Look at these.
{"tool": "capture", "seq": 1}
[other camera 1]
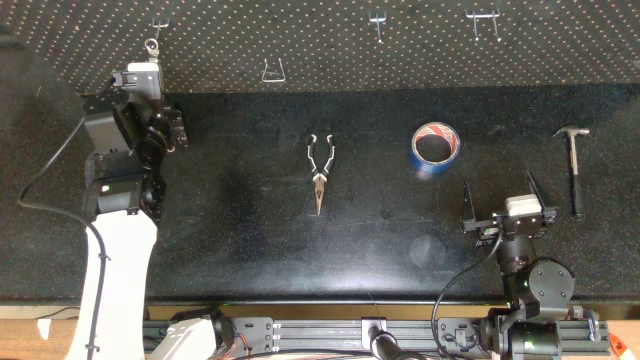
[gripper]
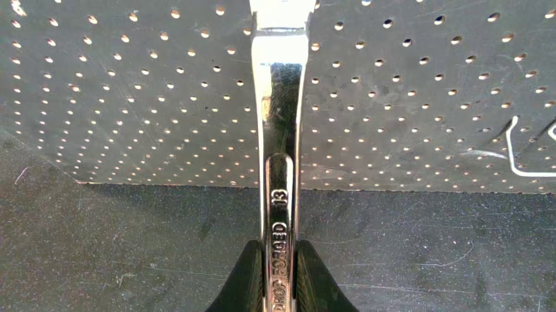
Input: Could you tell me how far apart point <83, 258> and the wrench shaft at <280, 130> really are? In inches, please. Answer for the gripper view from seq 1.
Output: 13.3 inches
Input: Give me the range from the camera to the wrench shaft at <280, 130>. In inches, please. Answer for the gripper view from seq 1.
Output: 2.9 inches
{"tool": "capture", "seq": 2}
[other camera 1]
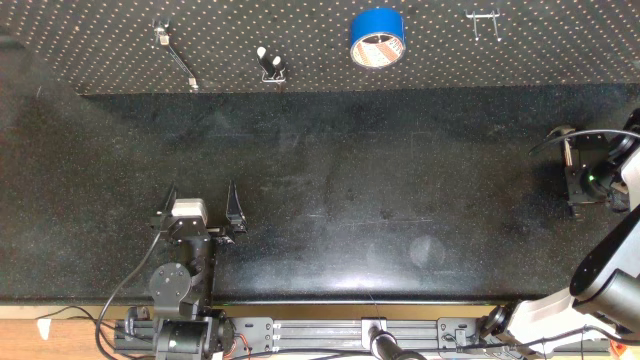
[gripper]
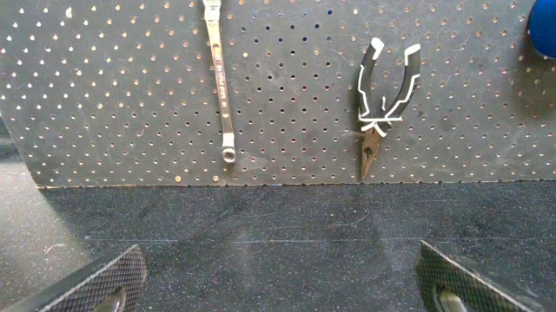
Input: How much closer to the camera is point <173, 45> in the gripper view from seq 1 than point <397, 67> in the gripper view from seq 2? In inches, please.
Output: 5.3 inches
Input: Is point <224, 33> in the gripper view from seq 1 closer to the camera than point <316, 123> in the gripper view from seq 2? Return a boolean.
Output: True
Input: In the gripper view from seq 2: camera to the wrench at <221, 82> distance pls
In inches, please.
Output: 12.2 inches
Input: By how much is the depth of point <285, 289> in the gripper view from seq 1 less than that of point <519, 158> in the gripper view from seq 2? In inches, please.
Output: 10.5 inches
